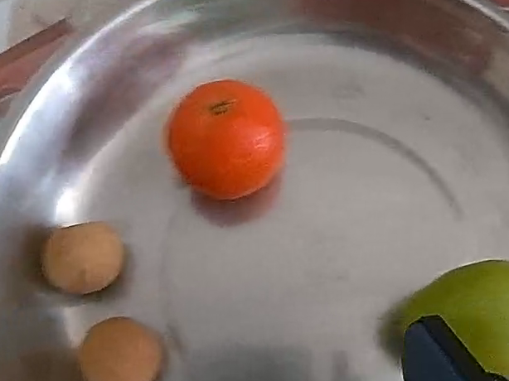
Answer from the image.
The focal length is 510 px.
If the gripper were lined up over the green fruit seen at (506, 315) but meant to reach the brown fruit seen at (82, 258), which way should it shift in the image, right or left?
(A) right
(B) left
Answer:
(B) left
Which way in the image would the green fruit seen at (506, 315) need to slide to cover the brown fruit seen at (82, 258), left or right?
(A) left
(B) right
Answer:
(A) left
